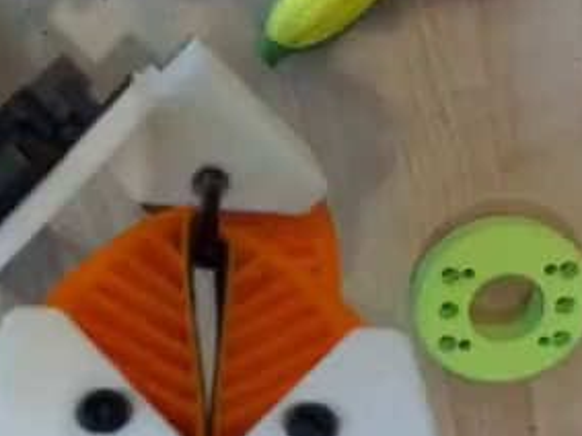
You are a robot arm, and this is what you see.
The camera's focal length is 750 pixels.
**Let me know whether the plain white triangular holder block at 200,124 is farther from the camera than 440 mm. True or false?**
false

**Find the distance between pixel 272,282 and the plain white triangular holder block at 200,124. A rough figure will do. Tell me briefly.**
Just about 56 mm.

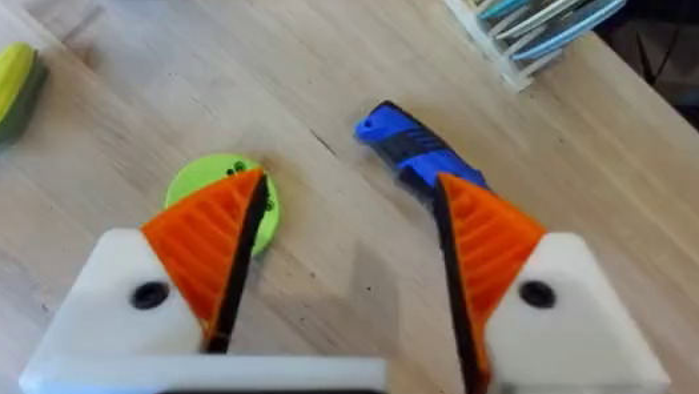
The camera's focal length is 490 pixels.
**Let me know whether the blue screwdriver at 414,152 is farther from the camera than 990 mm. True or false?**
false

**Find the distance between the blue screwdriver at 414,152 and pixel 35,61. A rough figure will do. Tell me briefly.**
Just about 306 mm.

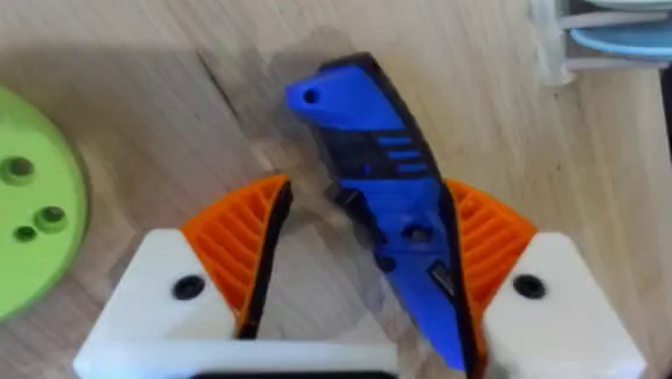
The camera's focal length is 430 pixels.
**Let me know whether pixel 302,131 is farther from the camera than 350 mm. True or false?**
false

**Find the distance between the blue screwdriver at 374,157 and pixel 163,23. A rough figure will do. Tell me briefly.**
Just about 102 mm.

